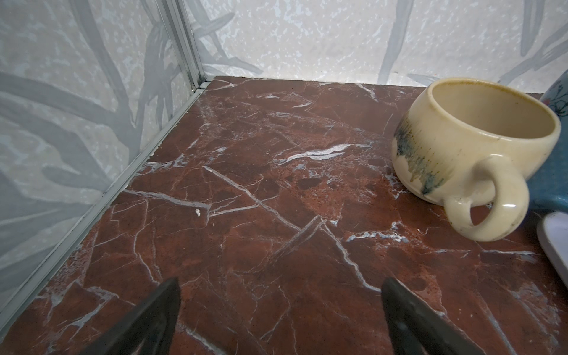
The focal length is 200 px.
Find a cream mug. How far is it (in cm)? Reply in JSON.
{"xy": [466, 147], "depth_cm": 14.1}
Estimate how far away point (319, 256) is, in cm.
17.4
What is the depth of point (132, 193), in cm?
22.3
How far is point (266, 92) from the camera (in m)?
0.356
